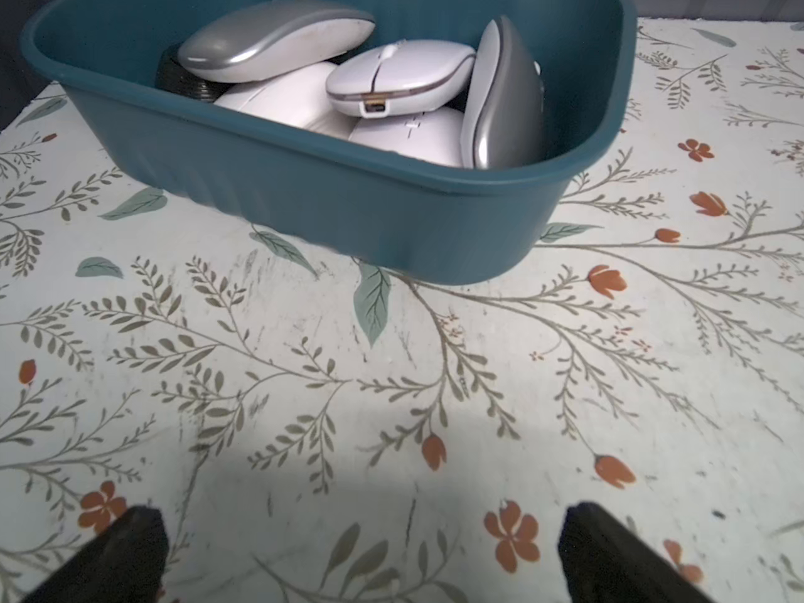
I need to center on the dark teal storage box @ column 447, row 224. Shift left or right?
right

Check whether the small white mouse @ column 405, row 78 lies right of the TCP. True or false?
True.

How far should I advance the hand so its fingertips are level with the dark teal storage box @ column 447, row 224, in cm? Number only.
7.2

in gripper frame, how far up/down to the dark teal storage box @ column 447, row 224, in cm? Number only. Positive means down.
-4.1

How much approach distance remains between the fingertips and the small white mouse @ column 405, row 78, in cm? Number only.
12.1

